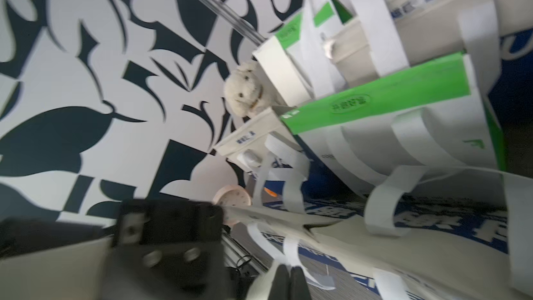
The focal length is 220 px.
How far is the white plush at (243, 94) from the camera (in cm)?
68.1
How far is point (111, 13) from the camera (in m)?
0.61
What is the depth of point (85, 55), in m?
0.58
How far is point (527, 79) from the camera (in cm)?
23.3
